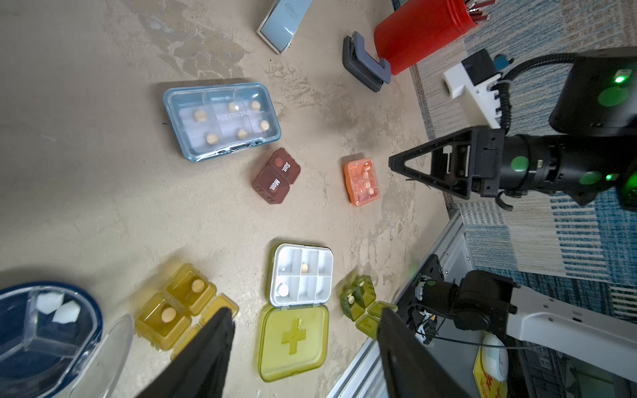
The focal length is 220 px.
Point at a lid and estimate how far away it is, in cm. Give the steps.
Location: (224, 120)
Edges: (173, 128), (271, 102)
Size in the image = √((271 − 173)² + (128 − 102)²) = 101 px
True size ≈ 11.2 cm
Distance = focal length × true size ÷ size in the image = 220 × 11.2 ÷ 101 = 24.4 cm
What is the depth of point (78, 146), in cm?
17.2
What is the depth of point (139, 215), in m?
0.191
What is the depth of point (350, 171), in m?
0.348
